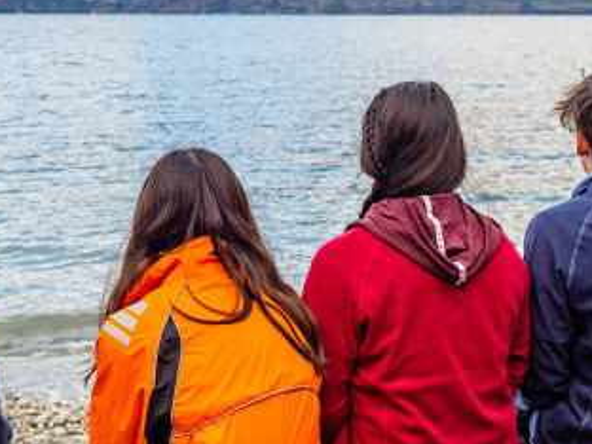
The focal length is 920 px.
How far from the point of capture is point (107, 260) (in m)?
15.8

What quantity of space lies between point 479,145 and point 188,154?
28.2 meters

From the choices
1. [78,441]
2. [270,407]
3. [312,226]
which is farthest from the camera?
[312,226]

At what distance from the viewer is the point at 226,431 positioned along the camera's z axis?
303 cm

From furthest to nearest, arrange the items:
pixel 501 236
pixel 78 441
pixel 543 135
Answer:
pixel 543 135, pixel 78 441, pixel 501 236

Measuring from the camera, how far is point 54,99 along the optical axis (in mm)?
44417

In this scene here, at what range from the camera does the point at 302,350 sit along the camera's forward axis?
10.7ft

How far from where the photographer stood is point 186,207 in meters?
3.44

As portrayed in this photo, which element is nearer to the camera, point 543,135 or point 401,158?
point 401,158

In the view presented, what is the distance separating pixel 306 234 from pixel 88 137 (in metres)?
15.8

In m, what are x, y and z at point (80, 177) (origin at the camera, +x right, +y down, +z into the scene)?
(-5.74, -1.23, 24.13)

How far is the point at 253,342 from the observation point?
3.16 metres

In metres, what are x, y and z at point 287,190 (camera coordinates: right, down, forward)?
(-0.25, -0.75, 22.77)

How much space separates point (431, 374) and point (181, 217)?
3.60 feet

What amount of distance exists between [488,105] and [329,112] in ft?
25.5

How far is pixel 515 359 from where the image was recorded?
4.00 m

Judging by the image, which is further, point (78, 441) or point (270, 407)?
point (78, 441)

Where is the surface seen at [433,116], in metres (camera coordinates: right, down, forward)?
(0.52, -0.40, 3.78)

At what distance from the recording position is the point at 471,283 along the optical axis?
11.8ft

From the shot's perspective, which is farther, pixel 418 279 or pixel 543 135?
pixel 543 135

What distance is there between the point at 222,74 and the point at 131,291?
57.9 m

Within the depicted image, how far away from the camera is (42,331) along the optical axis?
11909 millimetres

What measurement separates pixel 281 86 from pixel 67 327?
40517mm
